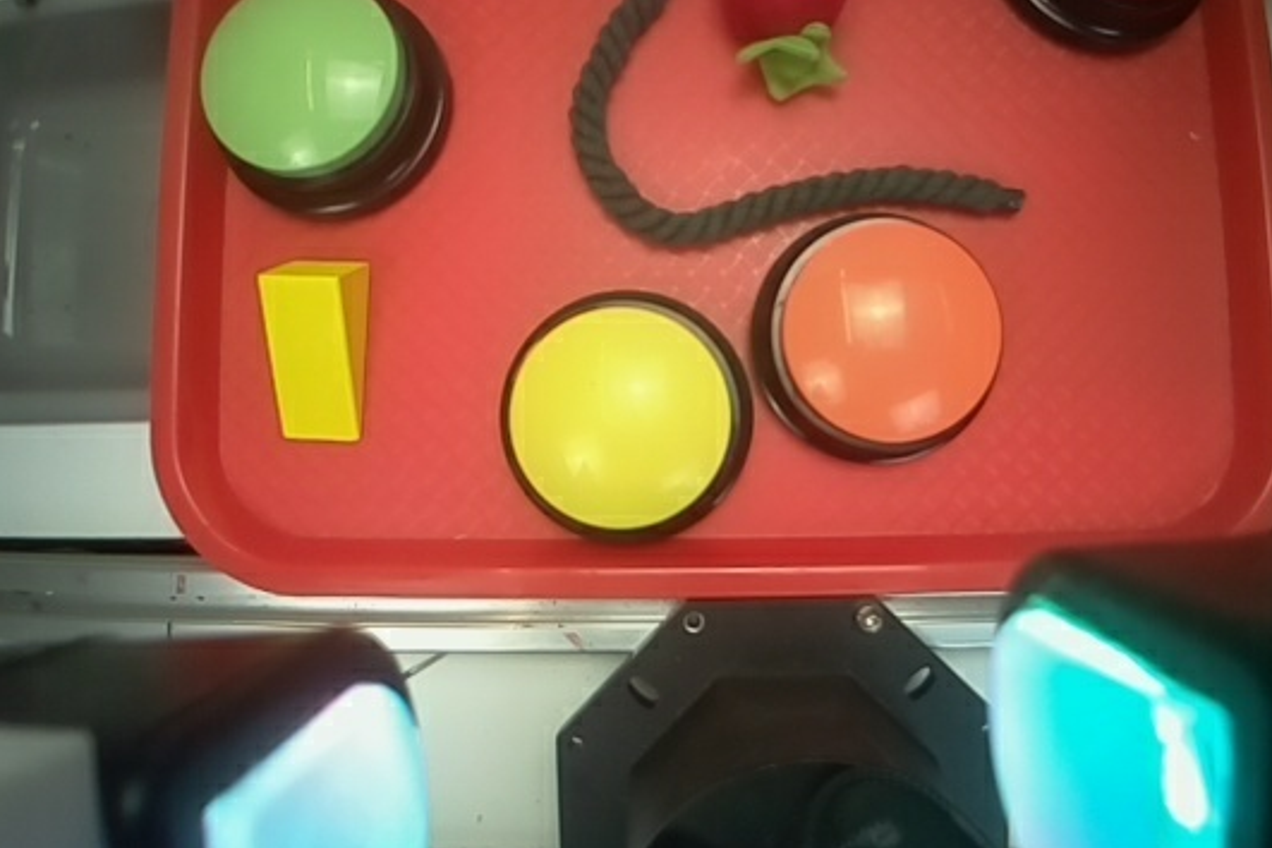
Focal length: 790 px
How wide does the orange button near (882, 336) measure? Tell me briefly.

79 millimeters, roughly.

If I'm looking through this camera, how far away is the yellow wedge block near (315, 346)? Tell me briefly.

I'd estimate 265 millimeters.

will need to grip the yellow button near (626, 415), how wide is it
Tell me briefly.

79 millimeters or so.

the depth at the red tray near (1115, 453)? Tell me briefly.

Looks like 284 millimeters.

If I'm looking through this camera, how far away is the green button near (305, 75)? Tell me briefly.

Depth: 250 millimeters.

